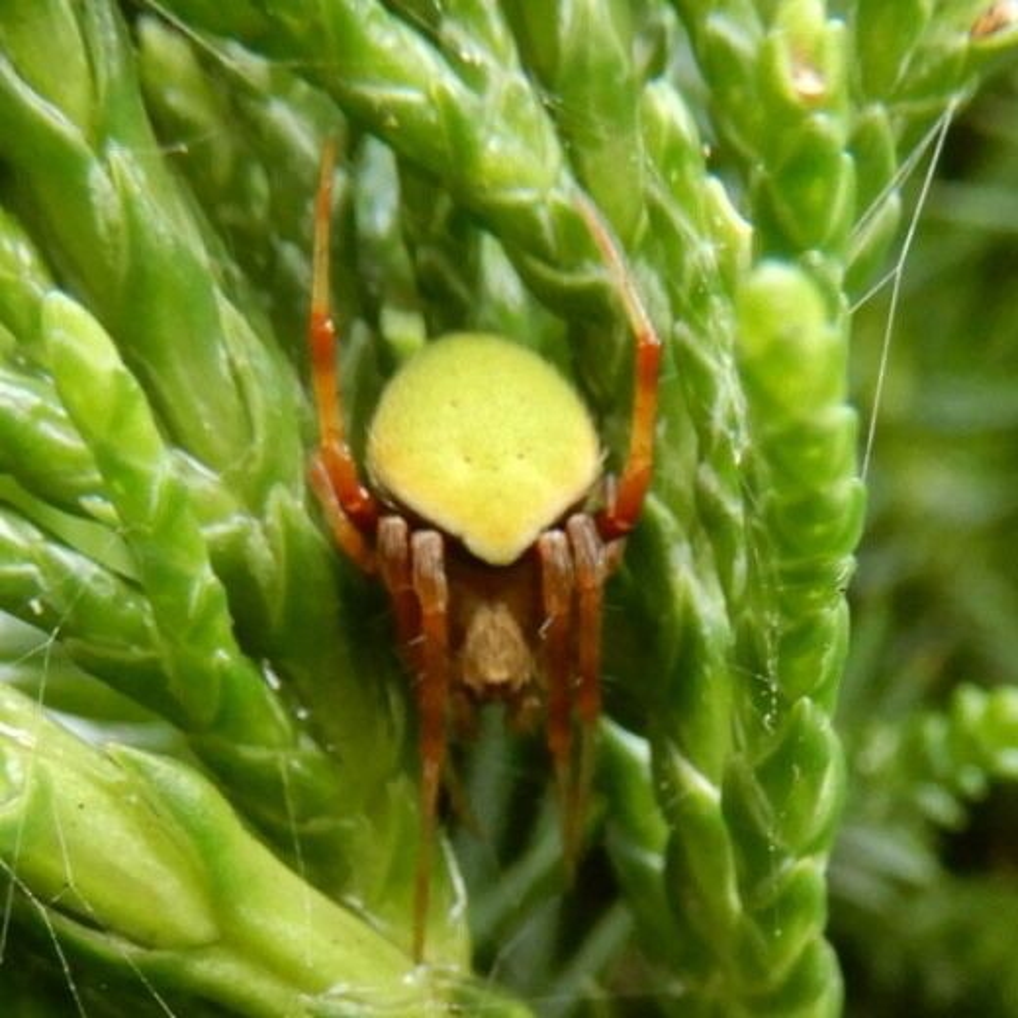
Question: Before I do anything, I need to know how wide the spider is.
Answer: 0.005 m

Question: Give the depth of the spider relative to the camera.
A: 0.045 m
B: 0.078 m
Answer: A

Question: Let me know the length of the spider.
Answer: 0.013 m

